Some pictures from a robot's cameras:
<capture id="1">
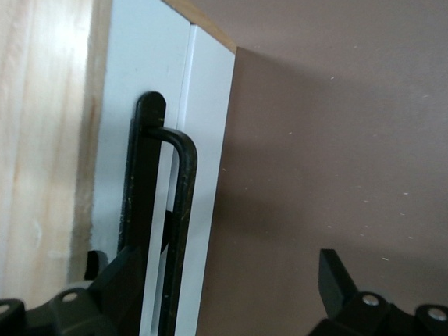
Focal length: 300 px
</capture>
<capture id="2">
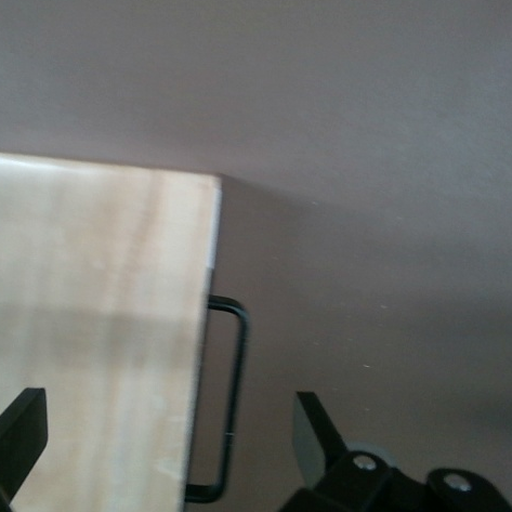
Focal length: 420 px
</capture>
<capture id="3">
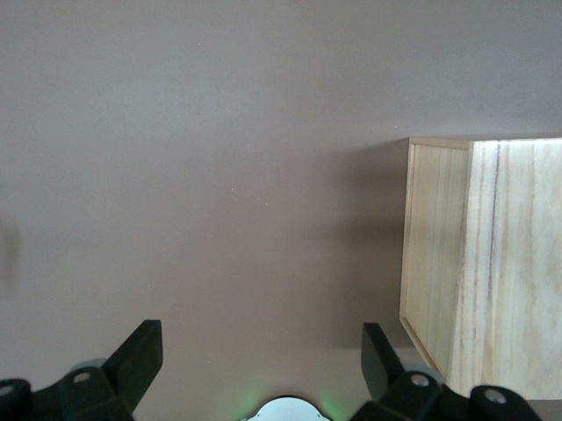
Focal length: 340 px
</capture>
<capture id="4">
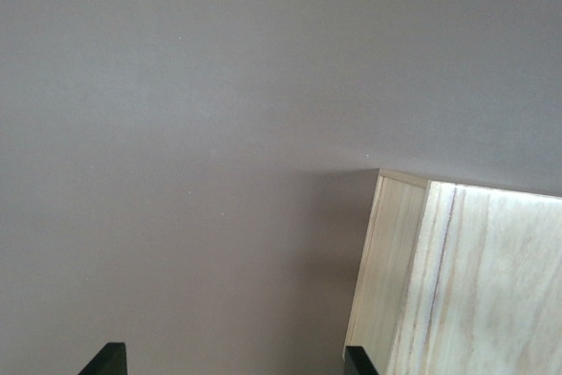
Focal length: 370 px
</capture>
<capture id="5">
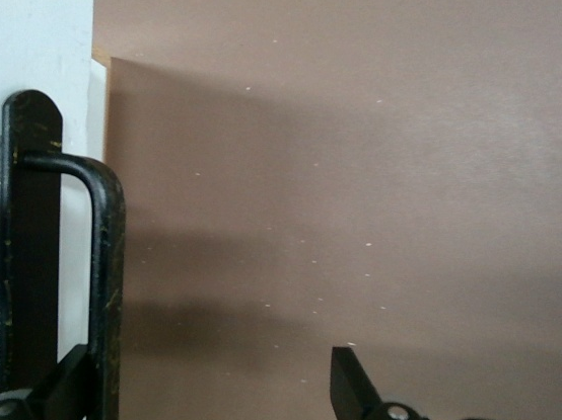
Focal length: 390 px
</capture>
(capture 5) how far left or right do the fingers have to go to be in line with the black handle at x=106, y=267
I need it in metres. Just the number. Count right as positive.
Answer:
-0.033
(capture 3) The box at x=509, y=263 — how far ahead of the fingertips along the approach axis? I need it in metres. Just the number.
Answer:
0.242
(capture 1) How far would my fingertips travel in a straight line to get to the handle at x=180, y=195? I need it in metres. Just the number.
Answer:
0.051
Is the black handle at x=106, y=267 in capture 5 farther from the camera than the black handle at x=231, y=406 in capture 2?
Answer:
No
